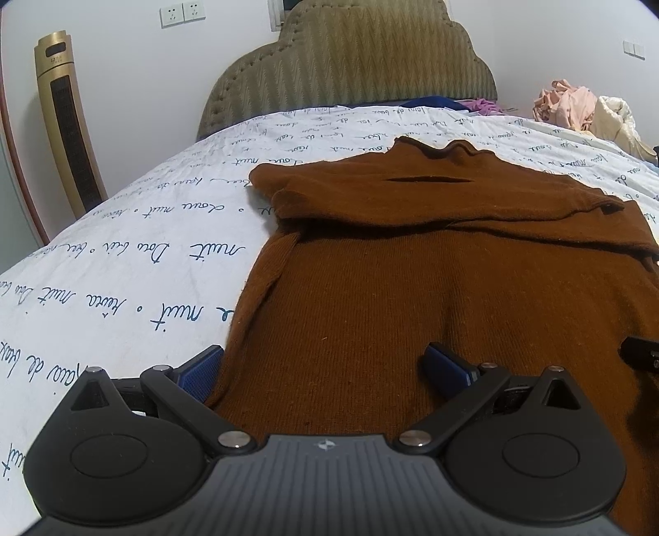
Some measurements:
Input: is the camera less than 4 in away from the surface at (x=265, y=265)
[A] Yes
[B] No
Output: [B]
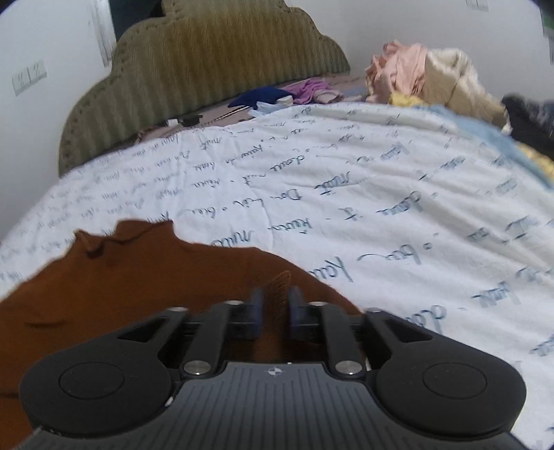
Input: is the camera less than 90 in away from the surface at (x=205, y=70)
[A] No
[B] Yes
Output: [B]
